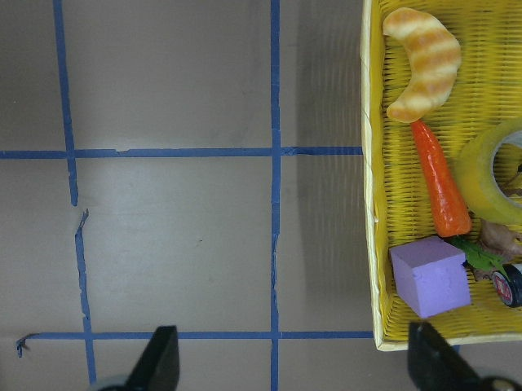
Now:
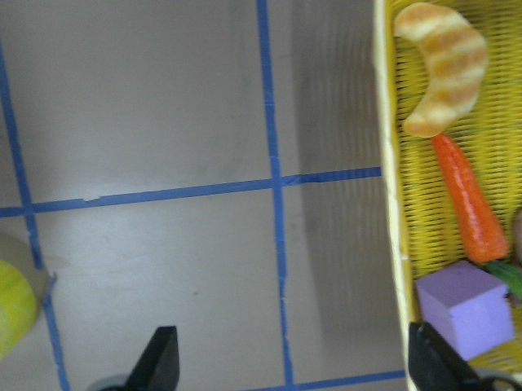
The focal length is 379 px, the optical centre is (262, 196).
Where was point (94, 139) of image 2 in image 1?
[130, 102]
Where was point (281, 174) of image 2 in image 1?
[281, 145]
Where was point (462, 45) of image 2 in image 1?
[438, 45]
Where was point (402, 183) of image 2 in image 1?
[384, 162]
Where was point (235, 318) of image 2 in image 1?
[231, 266]
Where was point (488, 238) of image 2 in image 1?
[454, 215]
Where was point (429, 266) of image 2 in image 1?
[403, 238]
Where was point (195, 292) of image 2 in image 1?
[199, 239]
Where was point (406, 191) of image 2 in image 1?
[387, 170]
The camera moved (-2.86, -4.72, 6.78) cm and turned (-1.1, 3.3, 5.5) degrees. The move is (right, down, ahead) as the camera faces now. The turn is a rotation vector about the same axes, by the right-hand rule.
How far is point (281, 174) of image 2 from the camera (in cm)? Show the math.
Same point in image 1: (281, 145)
Lens distortion: small
Corrected for the turn = (281, 145) rotated by (1.1, -3.3, -5.5) degrees = (254, 137)
Parallax in y = 137 - 174 = -37 px
Pixels from centre = 137 - 196 = -59 px
Depth = (focal length · move down - pixels from centre · move ahead) / parallax = (379 · (-4.72) - (-59) · 6.78) / (-37) = (-1788.88 - (-400.02)) / (-37) = -1388.86 / (-37) = 37.5 cm
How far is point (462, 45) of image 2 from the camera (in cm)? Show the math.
Same point in image 1: (438, 45)
Lens distortion: small
Corrected for the turn = (438, 45) rotated by (1.1, -3.3, -5.5) degrees = (398, 25)
Parallax in x = 398 - 462 = -64 px
Pixels from centre = 398 - 262 = 136 px
Depth = (focal length · move right - pixels from centre · move ahead) / parallax = (379 · (-2.86) - 136 · 6.78) / (-64) = (-1083.94 - 922.08) / (-64) = -2006.02 / (-64) = 31.3 cm
